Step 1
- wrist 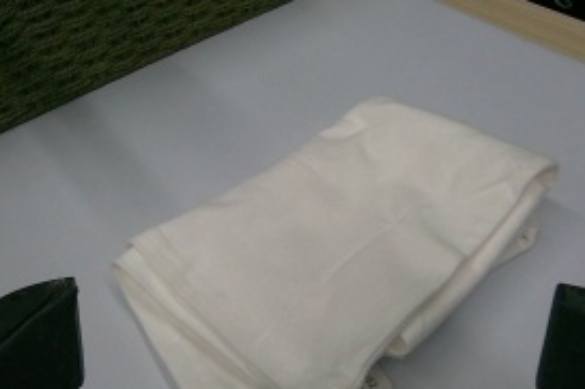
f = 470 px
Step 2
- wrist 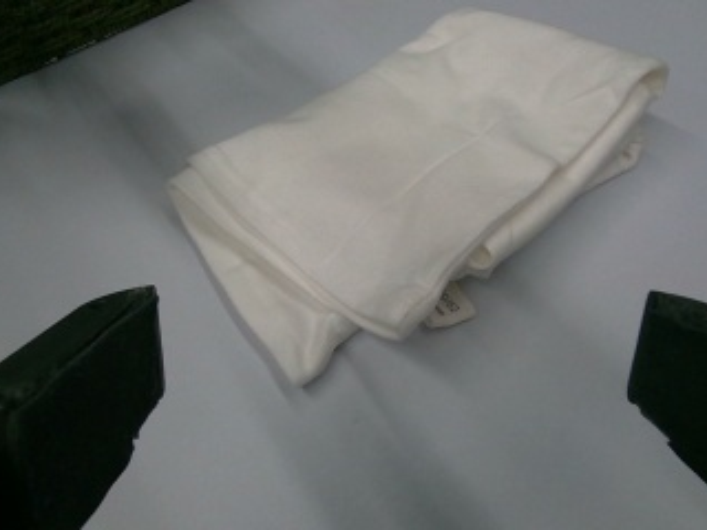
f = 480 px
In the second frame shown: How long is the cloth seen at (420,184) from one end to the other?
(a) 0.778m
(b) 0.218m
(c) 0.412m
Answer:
b
